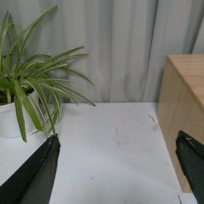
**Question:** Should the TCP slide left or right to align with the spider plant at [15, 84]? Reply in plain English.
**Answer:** To reach the spider plant at [15, 84], the hand has to go left.

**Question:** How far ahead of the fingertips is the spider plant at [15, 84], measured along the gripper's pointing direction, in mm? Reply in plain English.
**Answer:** The along-axis distance from the fingertips to the spider plant at [15, 84] works out to 328 mm.

